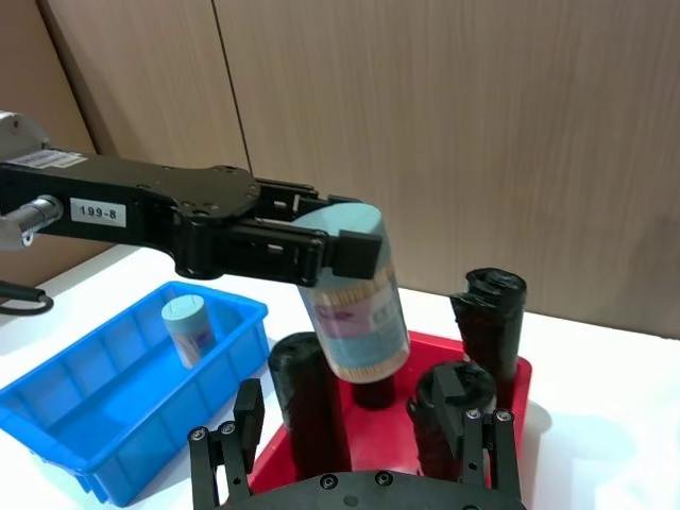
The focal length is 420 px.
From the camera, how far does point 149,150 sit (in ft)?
2.501

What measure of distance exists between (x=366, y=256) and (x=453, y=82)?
0.364 m

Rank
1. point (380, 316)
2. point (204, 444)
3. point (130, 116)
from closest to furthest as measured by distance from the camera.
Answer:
point (204, 444) → point (380, 316) → point (130, 116)

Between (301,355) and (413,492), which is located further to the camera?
(301,355)

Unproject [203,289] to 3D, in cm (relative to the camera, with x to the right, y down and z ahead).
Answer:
(-17.5, 4.4, 54.6)

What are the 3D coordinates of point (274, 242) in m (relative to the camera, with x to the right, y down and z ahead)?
(-0.023, -0.005, 0.153)

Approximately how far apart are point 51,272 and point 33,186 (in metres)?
0.767

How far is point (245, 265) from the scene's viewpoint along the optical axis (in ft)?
0.515

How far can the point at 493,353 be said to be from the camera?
331 mm

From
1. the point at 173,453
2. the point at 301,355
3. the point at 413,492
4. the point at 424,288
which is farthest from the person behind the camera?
the point at 424,288

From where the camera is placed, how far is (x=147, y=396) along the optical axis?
1.578 feet

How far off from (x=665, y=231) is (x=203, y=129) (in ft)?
2.073

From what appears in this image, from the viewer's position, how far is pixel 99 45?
695 millimetres

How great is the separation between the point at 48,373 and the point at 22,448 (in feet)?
0.282

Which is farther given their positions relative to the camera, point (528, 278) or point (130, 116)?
point (130, 116)

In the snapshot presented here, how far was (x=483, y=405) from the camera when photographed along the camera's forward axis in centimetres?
22.6

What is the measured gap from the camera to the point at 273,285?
0.677m

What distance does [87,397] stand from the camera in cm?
48.4

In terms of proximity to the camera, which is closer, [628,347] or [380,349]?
[380,349]

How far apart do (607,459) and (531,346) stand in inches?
5.93

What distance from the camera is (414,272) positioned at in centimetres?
60.6

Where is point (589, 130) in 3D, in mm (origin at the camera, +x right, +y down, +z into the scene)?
(252, -126, 416)

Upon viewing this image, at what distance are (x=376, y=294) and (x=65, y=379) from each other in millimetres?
433
